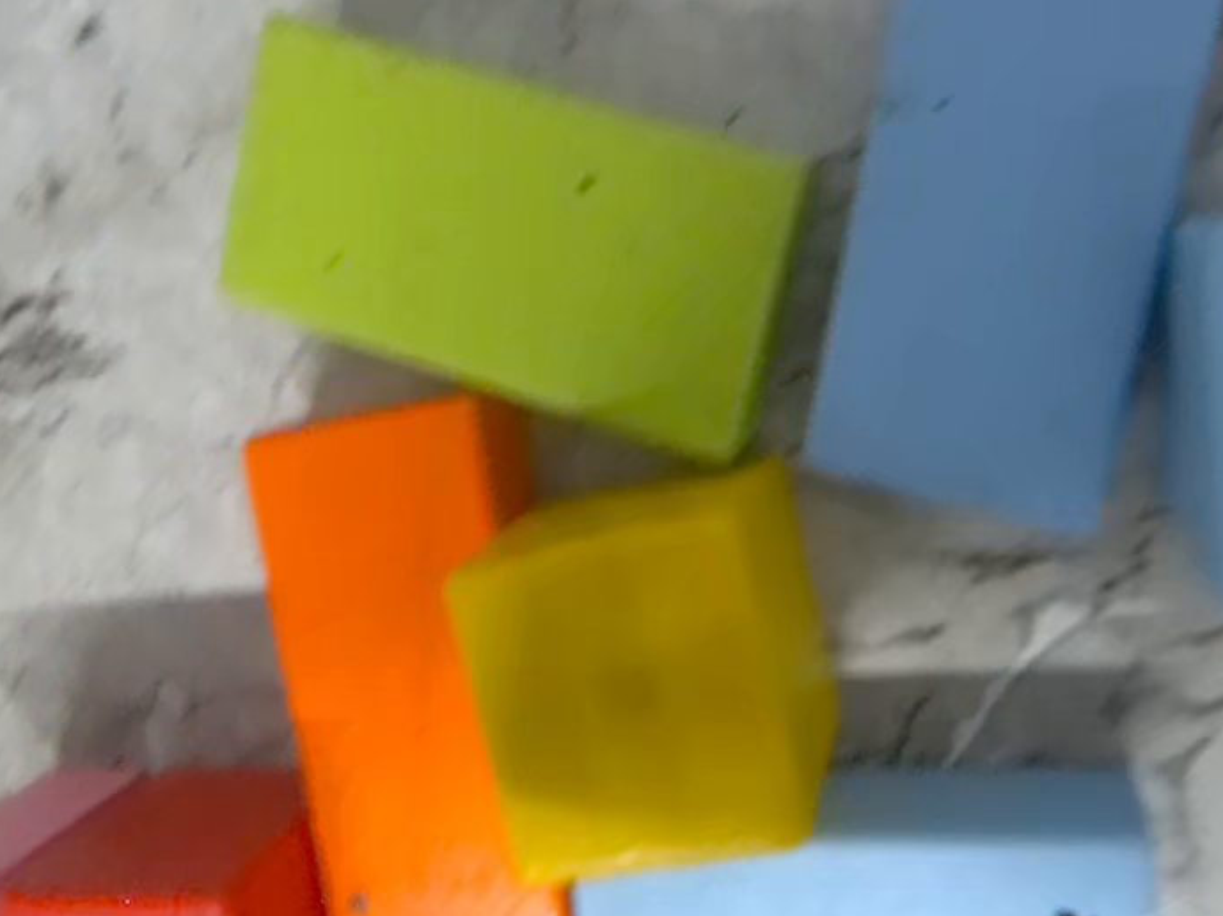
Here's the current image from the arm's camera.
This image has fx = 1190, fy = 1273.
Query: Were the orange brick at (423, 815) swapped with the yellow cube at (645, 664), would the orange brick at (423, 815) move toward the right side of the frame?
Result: Yes.
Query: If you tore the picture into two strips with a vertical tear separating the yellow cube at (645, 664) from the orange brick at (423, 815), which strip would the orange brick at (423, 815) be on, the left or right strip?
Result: Left.
